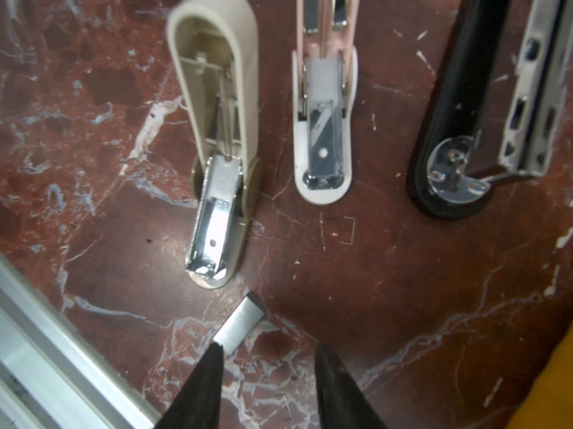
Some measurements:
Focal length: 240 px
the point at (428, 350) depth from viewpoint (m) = 0.123
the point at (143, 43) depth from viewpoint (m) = 0.134
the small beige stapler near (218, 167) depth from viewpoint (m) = 0.108
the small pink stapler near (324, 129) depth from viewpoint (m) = 0.113
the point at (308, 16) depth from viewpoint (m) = 0.096
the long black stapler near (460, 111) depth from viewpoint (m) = 0.119
